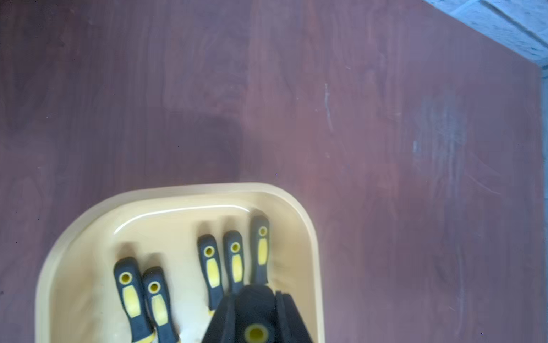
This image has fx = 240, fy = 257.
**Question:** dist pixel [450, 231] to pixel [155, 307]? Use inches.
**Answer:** 14.8 inches

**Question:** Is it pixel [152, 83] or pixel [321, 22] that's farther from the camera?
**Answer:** Pixel [321, 22]

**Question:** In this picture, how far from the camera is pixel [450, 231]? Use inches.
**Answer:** 13.7 inches

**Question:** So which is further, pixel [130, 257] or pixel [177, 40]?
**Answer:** Pixel [177, 40]

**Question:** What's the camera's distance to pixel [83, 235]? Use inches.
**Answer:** 4.9 inches

